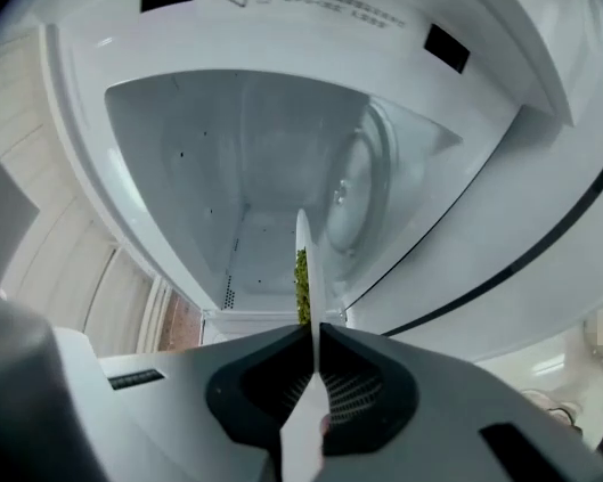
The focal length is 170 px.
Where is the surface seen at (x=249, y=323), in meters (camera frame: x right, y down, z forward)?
(-0.085, 0.129, 0.256)

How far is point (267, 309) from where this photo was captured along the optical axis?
270 millimetres

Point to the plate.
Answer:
(315, 292)

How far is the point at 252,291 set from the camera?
0.29 meters

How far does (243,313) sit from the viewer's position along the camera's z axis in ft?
0.85

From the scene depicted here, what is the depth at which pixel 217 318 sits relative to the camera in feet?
0.82

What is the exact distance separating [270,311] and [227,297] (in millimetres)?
76

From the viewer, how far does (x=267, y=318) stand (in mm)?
264

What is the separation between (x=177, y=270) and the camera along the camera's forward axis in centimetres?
17.5

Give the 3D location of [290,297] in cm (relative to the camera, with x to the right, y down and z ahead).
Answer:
(-2.1, 9.9, 29.1)

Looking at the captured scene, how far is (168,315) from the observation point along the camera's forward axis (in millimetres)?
2126

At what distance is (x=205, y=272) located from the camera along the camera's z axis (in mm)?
224
